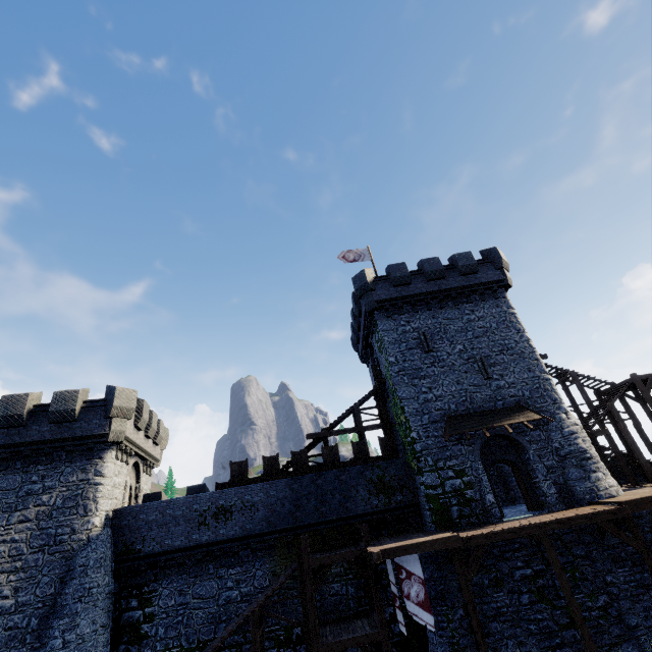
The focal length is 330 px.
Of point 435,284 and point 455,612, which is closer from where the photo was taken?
point 455,612

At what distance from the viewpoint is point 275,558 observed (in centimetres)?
1844

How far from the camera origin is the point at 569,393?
25953mm

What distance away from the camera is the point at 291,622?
14.6 meters

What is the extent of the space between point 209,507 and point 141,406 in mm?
8336

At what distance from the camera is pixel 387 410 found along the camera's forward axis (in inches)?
939

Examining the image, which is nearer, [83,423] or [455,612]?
[455,612]

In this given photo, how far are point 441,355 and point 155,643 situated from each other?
22304mm

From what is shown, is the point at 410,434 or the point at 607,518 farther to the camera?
the point at 410,434

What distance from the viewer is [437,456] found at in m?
18.8

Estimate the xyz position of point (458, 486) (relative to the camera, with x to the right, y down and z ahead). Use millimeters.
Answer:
(7347, 8867, 18016)

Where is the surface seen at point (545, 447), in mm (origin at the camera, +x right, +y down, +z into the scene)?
(12606, 6990, 18719)

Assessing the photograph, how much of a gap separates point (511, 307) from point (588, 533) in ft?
44.8

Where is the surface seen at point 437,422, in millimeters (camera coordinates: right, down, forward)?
(6753, 5828, 19734)

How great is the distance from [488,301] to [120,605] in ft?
94.4

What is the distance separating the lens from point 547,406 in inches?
779

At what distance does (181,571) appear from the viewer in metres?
17.9

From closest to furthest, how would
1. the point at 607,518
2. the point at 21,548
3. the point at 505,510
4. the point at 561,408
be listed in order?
the point at 607,518 → the point at 21,548 → the point at 561,408 → the point at 505,510

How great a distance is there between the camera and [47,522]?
1691 cm

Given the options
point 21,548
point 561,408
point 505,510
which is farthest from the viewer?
point 505,510

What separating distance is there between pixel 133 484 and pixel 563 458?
28.0 metres

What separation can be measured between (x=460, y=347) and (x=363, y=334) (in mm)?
8393

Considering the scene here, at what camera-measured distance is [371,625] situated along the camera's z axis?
50.9 feet
